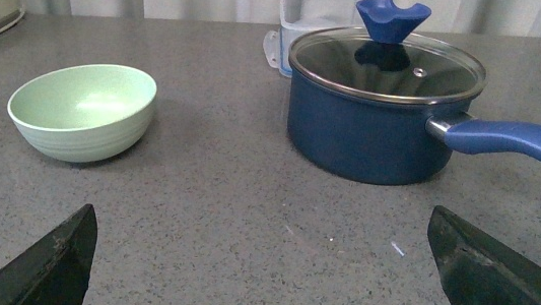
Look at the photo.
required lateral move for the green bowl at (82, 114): left
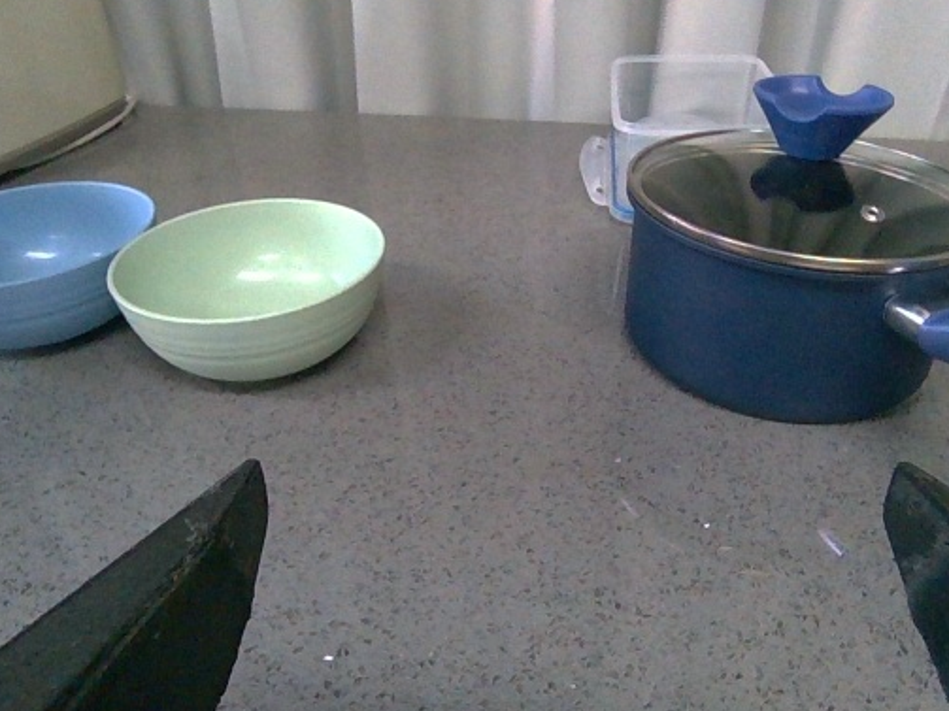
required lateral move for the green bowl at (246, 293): left
